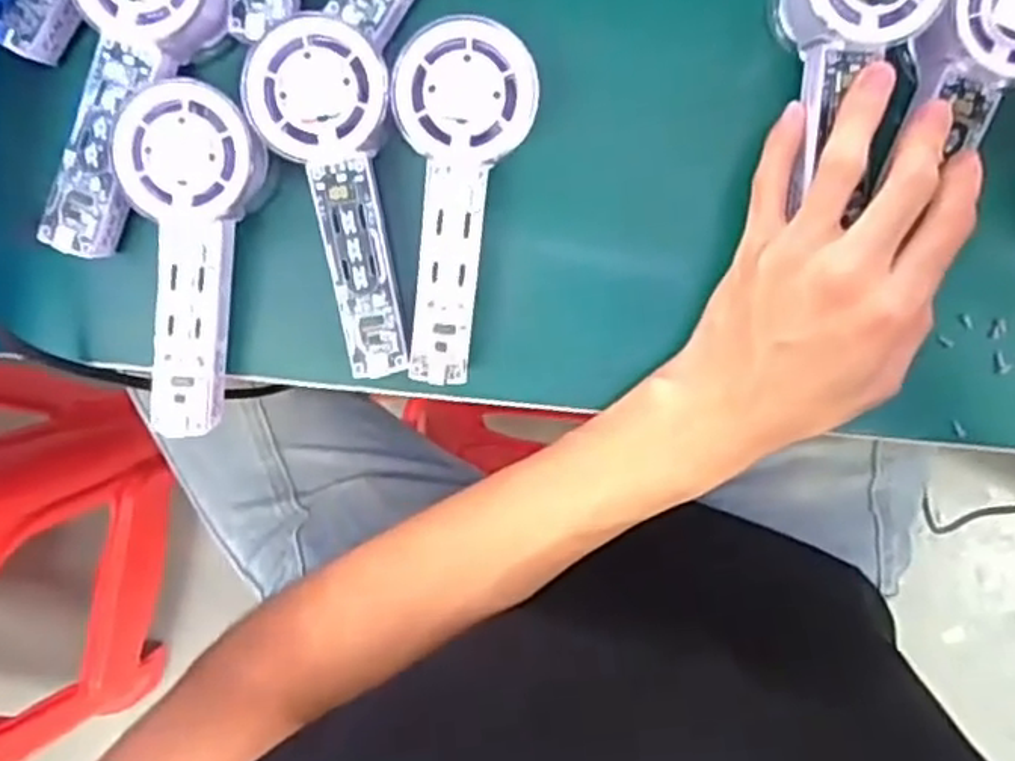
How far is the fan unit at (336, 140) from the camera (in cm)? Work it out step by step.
Edges: (327, 16), (355, 377)
Actual size ≈ 15.6 cm
Size in the image = sqrt((355 - 327)^2 + (377 - 16)^2) = 362 px
Focal length ≈ 910 px
Distance from the camera = focal length * actual size / size in the image = 910 * 15.6 / 362 = 39.2 cm
